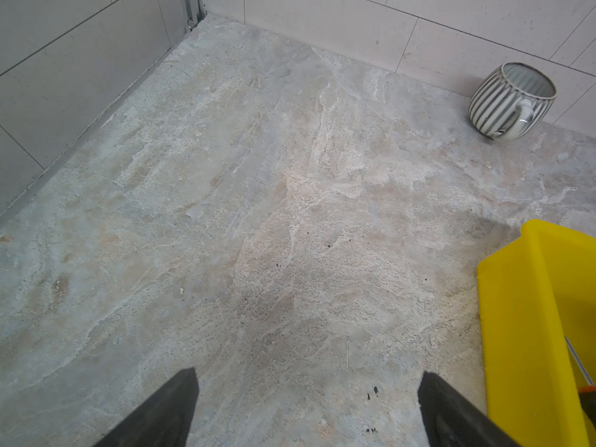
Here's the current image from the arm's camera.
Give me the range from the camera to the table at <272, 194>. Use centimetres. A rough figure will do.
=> ~28 centimetres.
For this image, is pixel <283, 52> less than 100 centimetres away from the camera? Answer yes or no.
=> Yes.
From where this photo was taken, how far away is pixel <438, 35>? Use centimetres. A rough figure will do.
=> ~41 centimetres.
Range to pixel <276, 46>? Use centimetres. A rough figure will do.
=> ~44 centimetres.
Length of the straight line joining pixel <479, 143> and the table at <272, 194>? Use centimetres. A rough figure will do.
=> ~34 centimetres.
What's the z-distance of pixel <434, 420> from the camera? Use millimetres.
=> ~82 millimetres.
